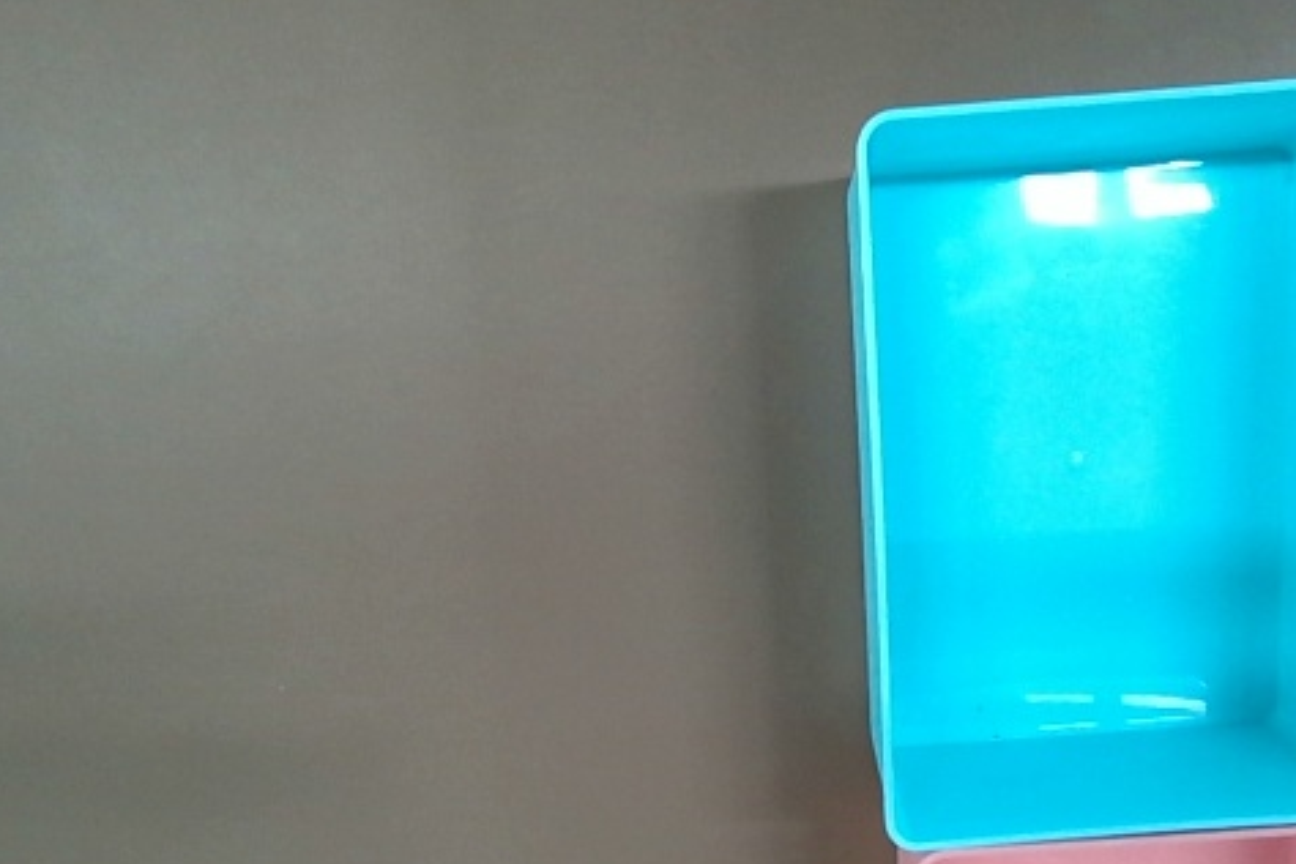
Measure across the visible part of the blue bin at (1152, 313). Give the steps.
Physical span ≈ 31.6 cm
Opposite edges: (1150, 90), (1181, 828)
Span in the image = √((1181 - 1150)² + (828 - 90)²) = 739 px
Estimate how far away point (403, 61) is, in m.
0.512
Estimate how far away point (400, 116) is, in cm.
51.7
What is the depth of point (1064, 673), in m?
0.571
